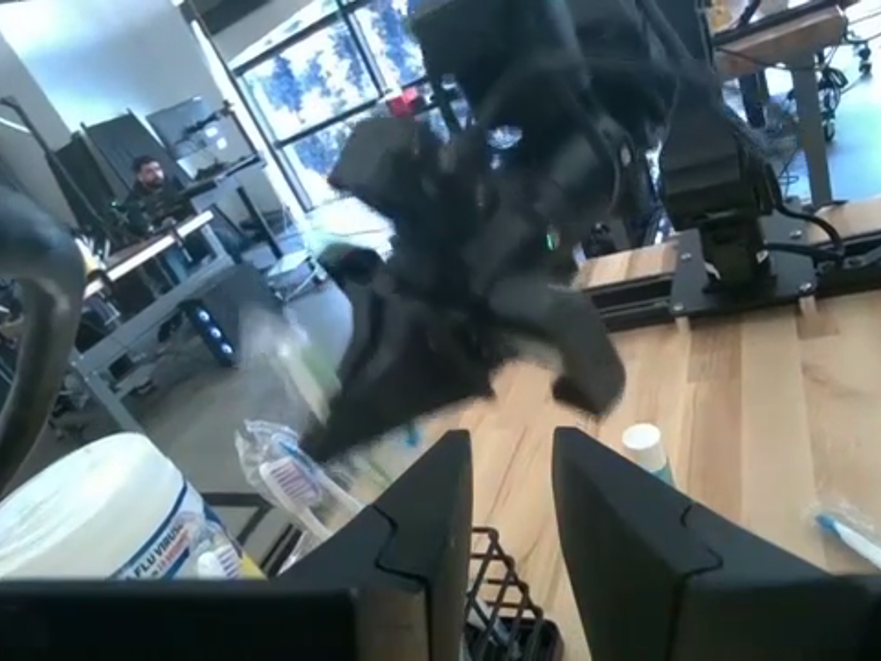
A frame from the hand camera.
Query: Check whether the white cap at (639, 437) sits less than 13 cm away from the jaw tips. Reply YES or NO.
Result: NO
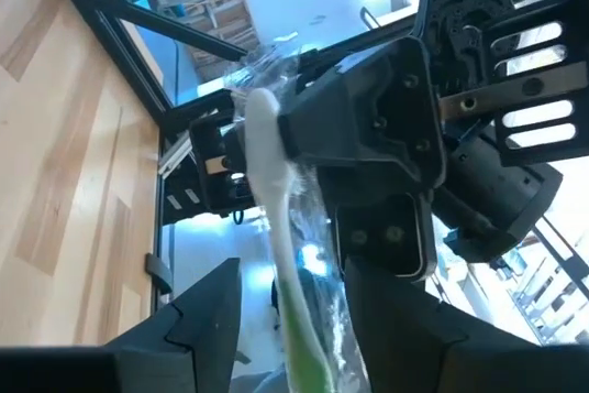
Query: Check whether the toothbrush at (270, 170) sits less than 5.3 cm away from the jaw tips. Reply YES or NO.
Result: YES
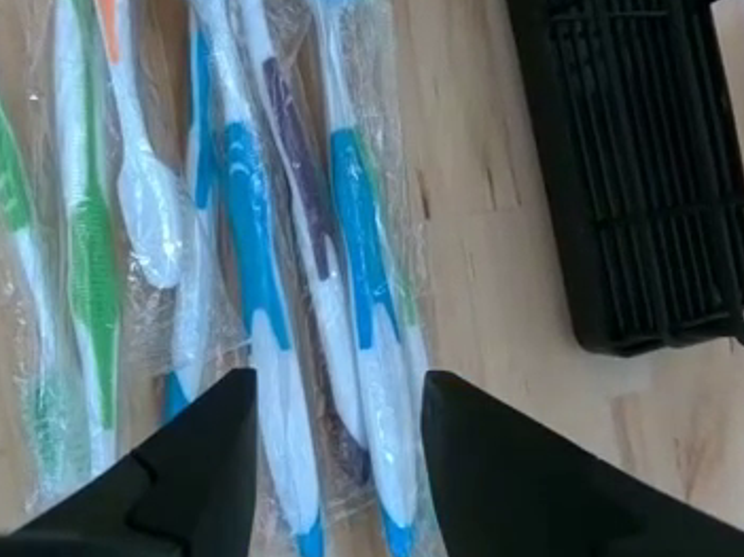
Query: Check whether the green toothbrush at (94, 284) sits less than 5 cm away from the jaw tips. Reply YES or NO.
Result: NO
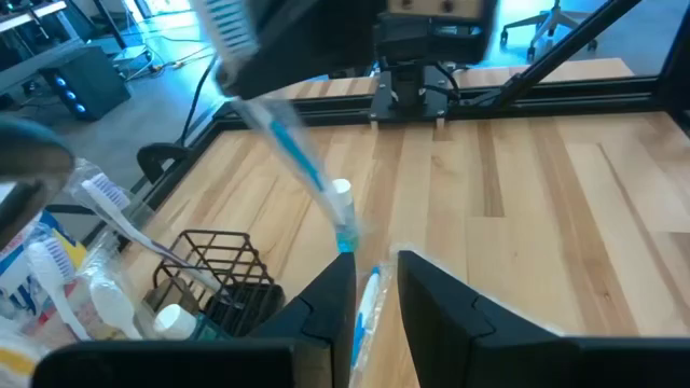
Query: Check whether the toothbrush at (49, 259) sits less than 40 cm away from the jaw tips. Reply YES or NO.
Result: YES
